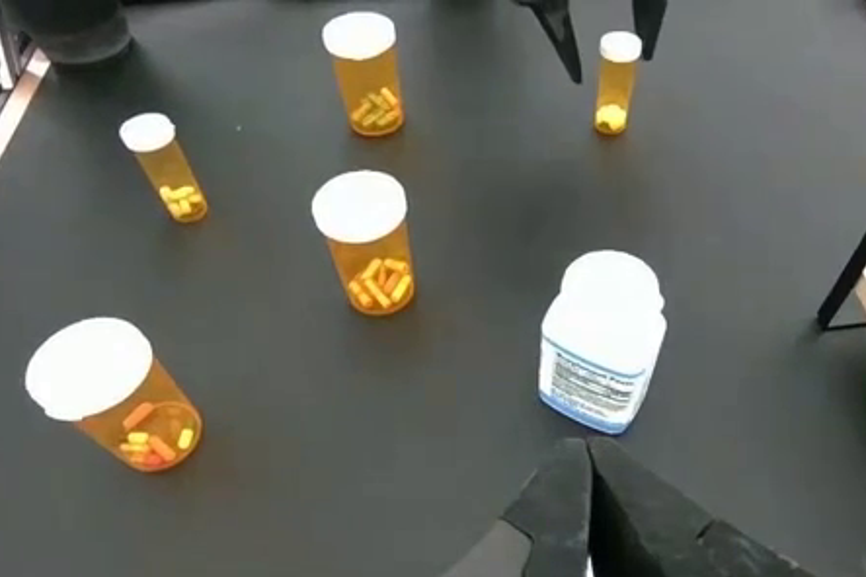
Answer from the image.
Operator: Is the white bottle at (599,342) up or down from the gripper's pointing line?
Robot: Move the gripper down.
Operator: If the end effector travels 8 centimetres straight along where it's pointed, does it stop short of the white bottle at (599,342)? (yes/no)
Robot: Yes
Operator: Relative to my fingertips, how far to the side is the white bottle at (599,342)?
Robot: Should be 2.1 centimetres right.
